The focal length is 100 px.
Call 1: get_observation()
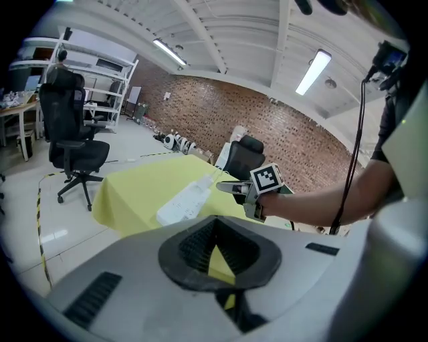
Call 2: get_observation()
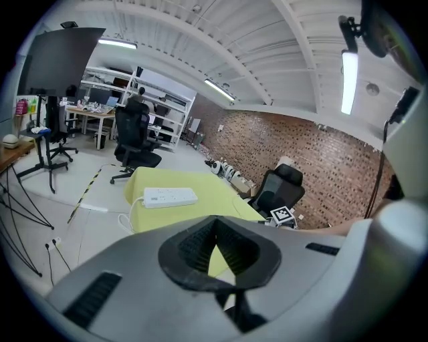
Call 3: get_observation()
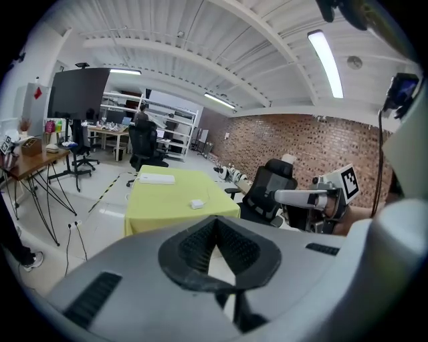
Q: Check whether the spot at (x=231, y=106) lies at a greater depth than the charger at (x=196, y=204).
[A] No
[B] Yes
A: B
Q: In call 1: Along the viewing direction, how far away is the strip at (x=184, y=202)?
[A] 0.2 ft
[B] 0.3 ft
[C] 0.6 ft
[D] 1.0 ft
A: D
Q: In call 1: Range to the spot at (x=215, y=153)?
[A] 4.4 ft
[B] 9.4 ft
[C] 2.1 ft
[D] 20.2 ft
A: B
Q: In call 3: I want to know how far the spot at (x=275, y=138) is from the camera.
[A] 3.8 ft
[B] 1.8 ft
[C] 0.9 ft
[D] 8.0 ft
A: D
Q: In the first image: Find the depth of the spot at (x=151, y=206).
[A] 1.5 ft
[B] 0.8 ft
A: B
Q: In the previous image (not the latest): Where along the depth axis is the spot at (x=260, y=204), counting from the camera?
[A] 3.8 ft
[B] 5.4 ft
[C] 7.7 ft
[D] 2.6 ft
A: A
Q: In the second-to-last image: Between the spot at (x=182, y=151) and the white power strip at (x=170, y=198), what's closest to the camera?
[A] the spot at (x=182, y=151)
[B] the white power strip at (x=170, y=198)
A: B
